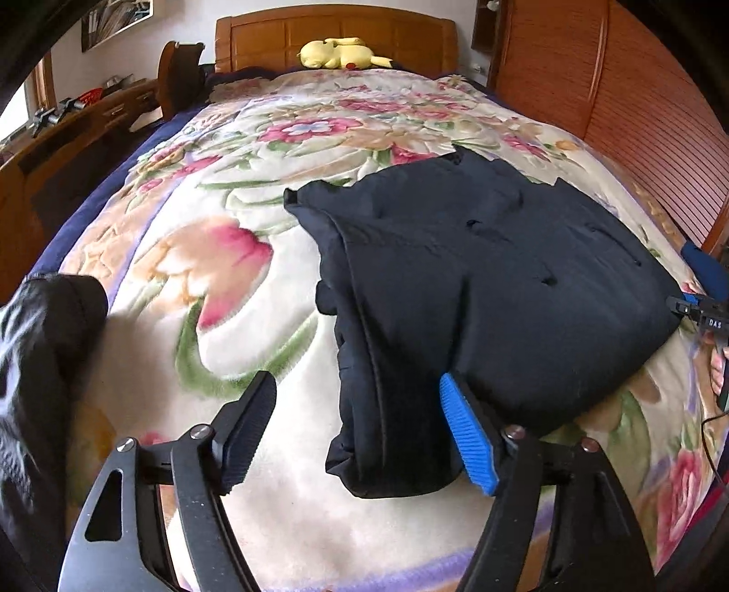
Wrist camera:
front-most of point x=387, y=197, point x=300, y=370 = point x=300, y=370
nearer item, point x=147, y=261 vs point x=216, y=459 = point x=216, y=459
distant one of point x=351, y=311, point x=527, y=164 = point x=527, y=164
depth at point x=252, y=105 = 65.3 cm
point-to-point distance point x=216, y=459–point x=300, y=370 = 9.9 cm
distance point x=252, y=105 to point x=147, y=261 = 72.0 cm
